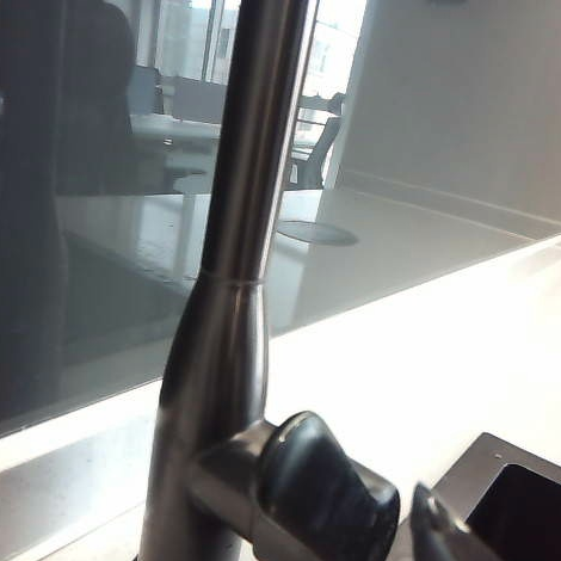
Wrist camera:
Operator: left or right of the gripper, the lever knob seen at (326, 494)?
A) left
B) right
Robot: B
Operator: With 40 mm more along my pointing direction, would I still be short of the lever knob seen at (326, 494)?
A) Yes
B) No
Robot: B
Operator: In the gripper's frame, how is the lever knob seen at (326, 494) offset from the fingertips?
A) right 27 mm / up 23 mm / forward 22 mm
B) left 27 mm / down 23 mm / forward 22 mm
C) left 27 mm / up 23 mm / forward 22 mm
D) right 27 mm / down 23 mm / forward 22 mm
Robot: D
